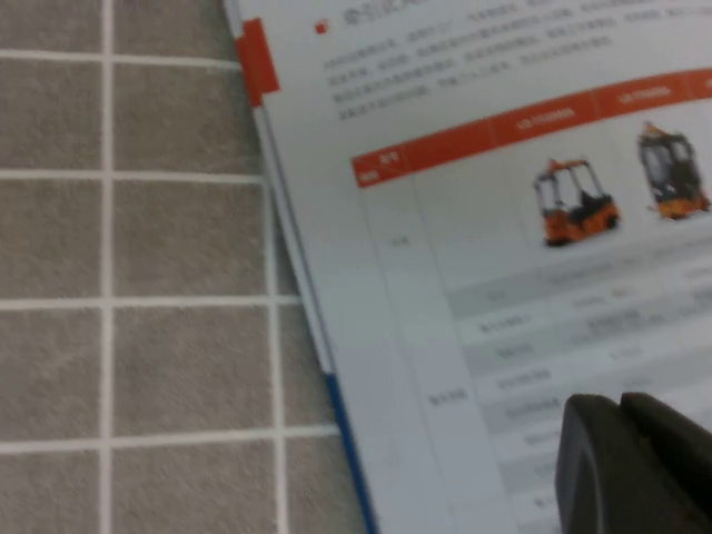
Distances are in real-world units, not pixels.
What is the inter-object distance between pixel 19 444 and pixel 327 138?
0.129 m

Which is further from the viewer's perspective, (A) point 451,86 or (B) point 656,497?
(A) point 451,86

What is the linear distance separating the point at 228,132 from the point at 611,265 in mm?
131

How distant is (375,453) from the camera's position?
19.9 centimetres

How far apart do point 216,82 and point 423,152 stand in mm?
78

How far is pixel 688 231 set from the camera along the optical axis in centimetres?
20.3

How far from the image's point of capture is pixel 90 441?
195 mm

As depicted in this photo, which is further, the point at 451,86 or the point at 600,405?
the point at 451,86

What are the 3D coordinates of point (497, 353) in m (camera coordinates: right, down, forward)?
(0.043, 0.023, 0.197)

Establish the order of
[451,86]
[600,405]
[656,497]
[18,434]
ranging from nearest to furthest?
[656,497] < [600,405] < [18,434] < [451,86]

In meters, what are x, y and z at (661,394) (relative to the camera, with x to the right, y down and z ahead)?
(0.087, 0.033, 0.191)

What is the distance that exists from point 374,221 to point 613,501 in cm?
14.1

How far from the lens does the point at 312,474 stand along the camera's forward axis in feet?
0.665

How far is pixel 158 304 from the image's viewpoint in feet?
0.686

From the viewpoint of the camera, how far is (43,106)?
8.68 inches

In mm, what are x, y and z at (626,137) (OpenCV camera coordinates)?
(85, -43, 210)

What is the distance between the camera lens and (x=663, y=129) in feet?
0.694

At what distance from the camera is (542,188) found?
0.676 ft

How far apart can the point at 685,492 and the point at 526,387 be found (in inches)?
4.42

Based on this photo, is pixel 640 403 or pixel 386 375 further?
pixel 386 375

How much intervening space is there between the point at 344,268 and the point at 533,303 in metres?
0.058

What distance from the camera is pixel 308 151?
0.220 metres

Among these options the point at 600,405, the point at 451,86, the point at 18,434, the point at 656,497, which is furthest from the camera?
the point at 451,86
